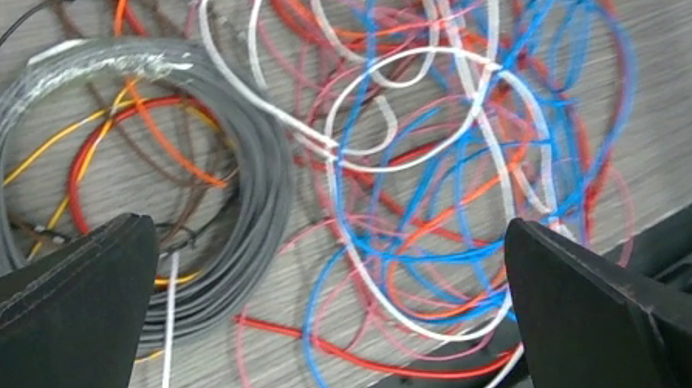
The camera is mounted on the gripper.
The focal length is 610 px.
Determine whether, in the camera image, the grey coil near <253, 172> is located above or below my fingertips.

above

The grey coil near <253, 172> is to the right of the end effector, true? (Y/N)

N

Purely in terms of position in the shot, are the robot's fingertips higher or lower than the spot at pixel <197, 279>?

higher

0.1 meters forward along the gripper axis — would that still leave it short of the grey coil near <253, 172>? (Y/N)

N

